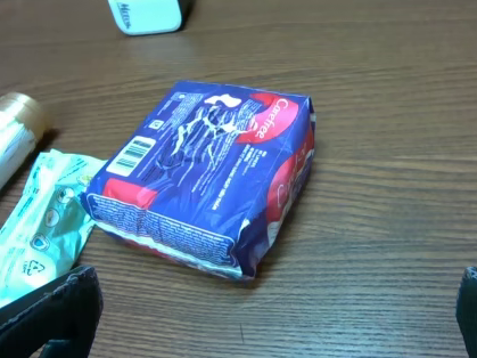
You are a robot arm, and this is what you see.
Tap the purple pack at <192, 192> on its side farthest from the green packet at <31, 253>. Does it scoot left or right as the camera sees it?
Answer: Left
If this picture were rotated 180 degrees, would the purple pack at <192, 192> end up to the right or left of the green packet at <31, 253>?
Answer: Left
